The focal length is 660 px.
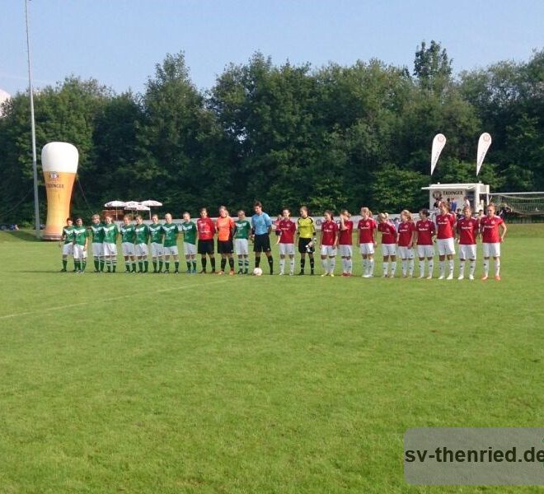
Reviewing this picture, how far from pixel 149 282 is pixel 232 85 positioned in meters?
47.9

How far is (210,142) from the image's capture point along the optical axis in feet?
202

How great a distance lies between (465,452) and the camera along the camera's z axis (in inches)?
198

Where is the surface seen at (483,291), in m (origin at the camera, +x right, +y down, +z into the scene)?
(4.57, 0.95, 14.30)

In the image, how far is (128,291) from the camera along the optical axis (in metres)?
15.7

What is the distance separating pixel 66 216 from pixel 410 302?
121 feet

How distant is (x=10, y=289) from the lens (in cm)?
1636

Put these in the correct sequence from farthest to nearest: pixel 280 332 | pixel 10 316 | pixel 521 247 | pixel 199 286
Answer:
pixel 521 247 > pixel 199 286 > pixel 10 316 > pixel 280 332

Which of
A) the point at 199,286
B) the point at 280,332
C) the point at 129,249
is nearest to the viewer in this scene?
the point at 280,332

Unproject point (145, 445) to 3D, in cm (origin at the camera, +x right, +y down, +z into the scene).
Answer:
(-102, 159, 532)

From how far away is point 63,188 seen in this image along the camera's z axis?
44.8m

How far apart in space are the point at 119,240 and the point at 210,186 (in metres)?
21.4

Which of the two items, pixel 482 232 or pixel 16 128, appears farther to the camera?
pixel 16 128

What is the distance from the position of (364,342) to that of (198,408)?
11.1 feet

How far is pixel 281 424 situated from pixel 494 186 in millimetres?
46683

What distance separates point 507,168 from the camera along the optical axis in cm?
5072

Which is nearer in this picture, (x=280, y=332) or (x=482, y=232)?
(x=280, y=332)

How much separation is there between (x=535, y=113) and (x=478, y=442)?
5161cm

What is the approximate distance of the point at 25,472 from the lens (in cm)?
487

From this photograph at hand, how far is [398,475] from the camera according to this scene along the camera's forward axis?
15.5ft

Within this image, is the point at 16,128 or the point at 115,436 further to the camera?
the point at 16,128

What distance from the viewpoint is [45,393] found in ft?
22.3

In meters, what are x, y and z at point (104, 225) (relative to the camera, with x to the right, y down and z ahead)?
(-5.60, -0.73, 22.09)
